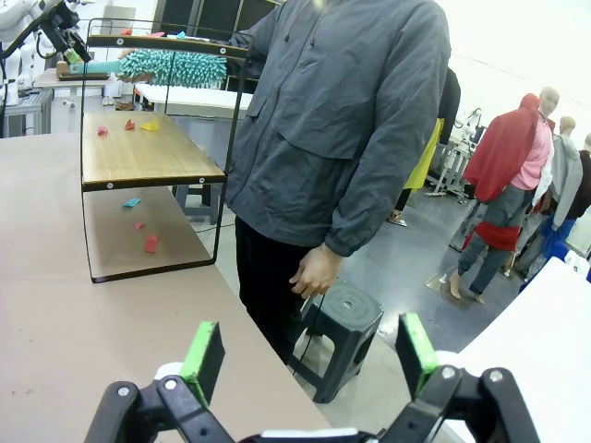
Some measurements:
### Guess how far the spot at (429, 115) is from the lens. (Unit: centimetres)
50.9 centimetres

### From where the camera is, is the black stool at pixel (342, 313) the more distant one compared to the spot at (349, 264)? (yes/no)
No

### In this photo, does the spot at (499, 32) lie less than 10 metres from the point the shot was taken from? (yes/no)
Yes

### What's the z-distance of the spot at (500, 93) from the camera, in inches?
178.2 inches

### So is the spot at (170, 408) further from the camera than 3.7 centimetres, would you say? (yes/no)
Yes

